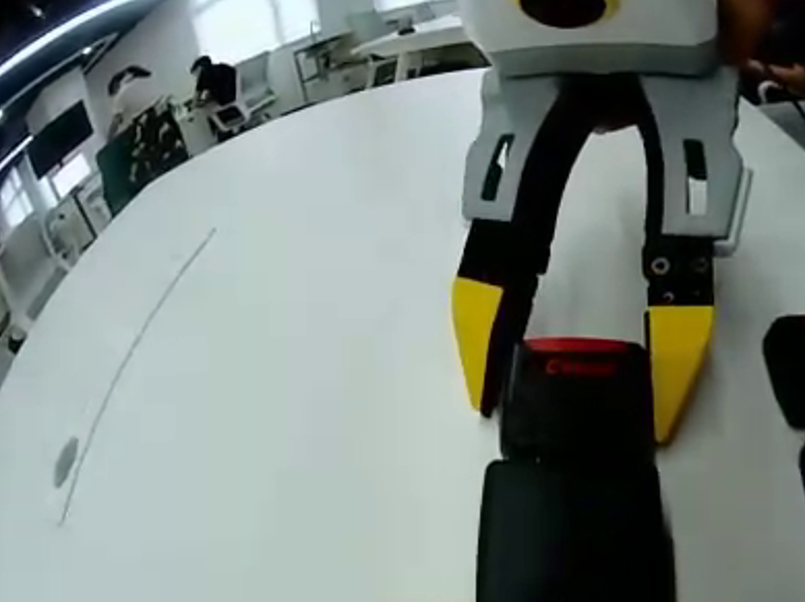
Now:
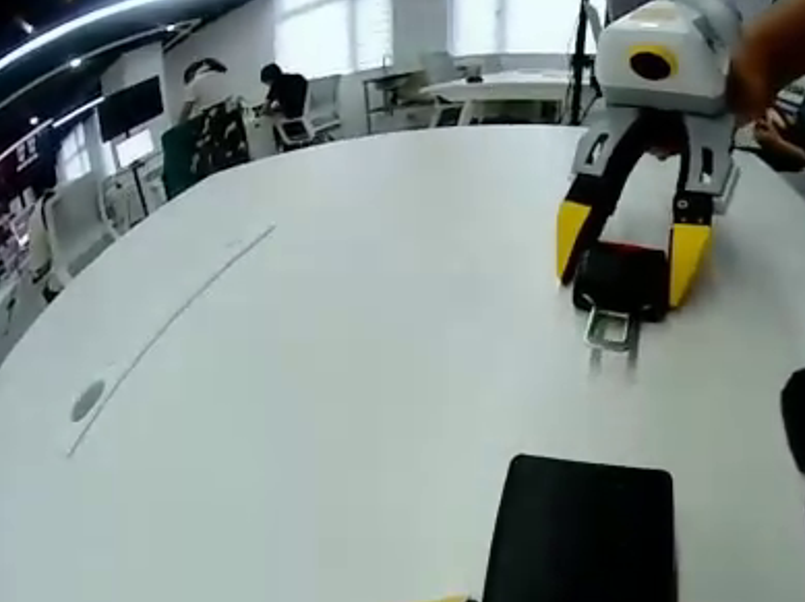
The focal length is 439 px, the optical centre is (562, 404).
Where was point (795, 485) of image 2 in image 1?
[786, 442]
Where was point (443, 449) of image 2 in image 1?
[419, 459]
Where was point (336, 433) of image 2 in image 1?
[309, 457]
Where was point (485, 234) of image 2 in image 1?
[431, 203]
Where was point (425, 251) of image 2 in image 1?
[370, 232]
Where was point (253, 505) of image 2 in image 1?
[245, 549]
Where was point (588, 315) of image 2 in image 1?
moved
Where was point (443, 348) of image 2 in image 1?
[403, 343]
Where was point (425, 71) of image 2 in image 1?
[354, 32]
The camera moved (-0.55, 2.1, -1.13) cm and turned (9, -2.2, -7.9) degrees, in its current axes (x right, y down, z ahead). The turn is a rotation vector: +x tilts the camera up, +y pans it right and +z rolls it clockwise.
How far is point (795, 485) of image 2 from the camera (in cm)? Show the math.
Same point in image 1: (786, 442)
Lens distortion: too large to triangulate
Estimated depth ≈ 16.1 cm
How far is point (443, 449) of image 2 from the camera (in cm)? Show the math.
Same point in image 1: (419, 459)
Lens distortion: small
Corrected for the turn = (419, 459) rotated by (-9, 2.2, 7.9) degrees = (422, 510)
Disparity in y = 510 − 449 = 61 px
Pixels from centre = 510 − 404 = 106 px
Depth = (focal length × move down − pixels from centre × move ahead) ÷ disparity = (439 × 2.1 − 106 × (-1.13)) ÷ 61 = (921.9 − (-119.78)) ÷ 61 = 1041.68 ÷ 61 = 17.1 cm
